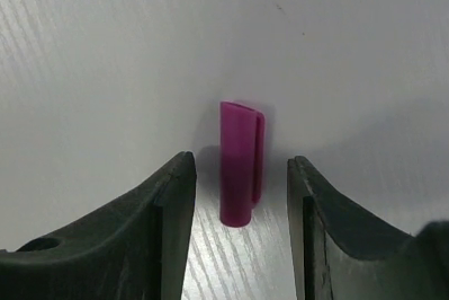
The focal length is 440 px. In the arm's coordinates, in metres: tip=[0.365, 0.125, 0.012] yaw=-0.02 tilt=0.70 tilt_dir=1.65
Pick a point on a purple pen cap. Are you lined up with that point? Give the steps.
Purple pen cap: pixel (241, 123)
Spot straight below the gripper: (249, 159)
Gap right in the image ≈ -0.002 m
Gap up in the image ≈ 0.012 m
Image right, in the arm's axes = (cos(yaw), sin(yaw)) = (cos(-0.02), sin(-0.02)) = (1.000, -0.020)
Image up, in the arm's axes = (-sin(yaw), cos(yaw)) = (0.020, 1.000)
Move = gap right * image right + gap up * image up = -0.002 * (1.000, -0.020) + 0.012 * (0.020, 1.000) = (-0.002, 0.012) m
Goal = tip + move = (0.365, 0.125) + (-0.002, 0.012) = (0.363, 0.137) m
Distance to move = sqrt((-0.002)^2 + 0.012^2) = 0.012 m
Lined up (within 0.02 m)? 0.012 < 0.02, so yes
